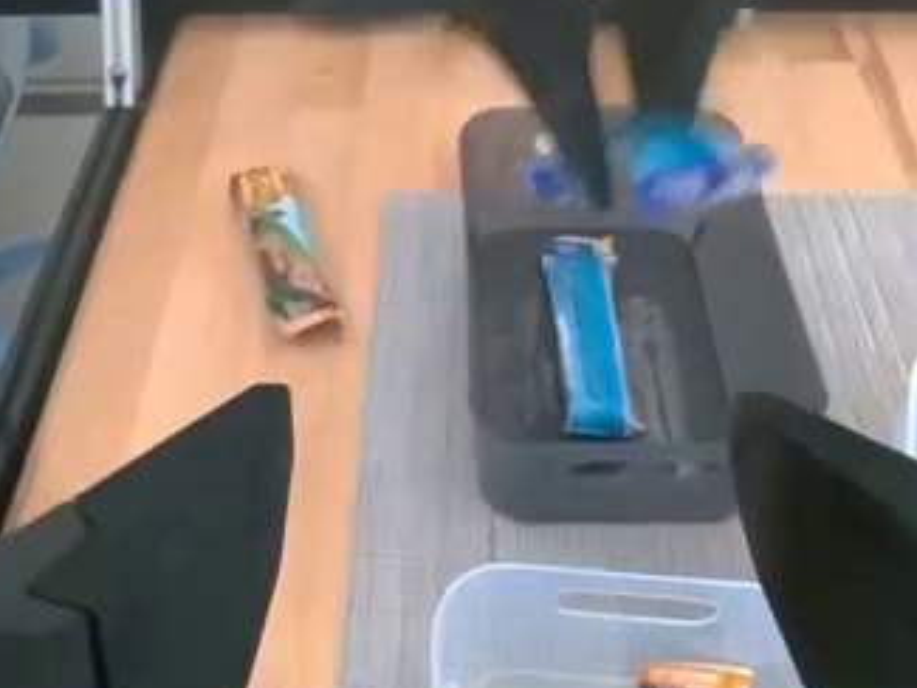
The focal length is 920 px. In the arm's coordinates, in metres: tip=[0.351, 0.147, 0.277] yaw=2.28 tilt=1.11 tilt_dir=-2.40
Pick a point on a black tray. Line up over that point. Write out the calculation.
Black tray: at (672, 382)
Spot straight below the gripper: below the image
Gap right in the image ≈ 0.097 m
Gap up in the image ≈ 0.212 m
Image right, in the arm's axes = (cos(yaw), sin(yaw)) = (cos(2.28), sin(2.28)) = (-0.651, 0.759)
Image up, in the arm's axes = (-sin(yaw), cos(yaw)) = (-0.759, -0.651)
Move = gap right × image right + gap up × image up = 0.097 × (-0.651, 0.759) + 0.212 × (-0.759, -0.651) = (-0.224, -0.064) m
Goal = tip + move = (0.351, 0.147) + (-0.224, -0.064) = (0.127, 0.083) m
Distance to move = √((-0.224)² + (-0.064)²) = 0.233 m
Lined up to begin with (within 0.02 m)? 0.233 ≥ 0.02, so no
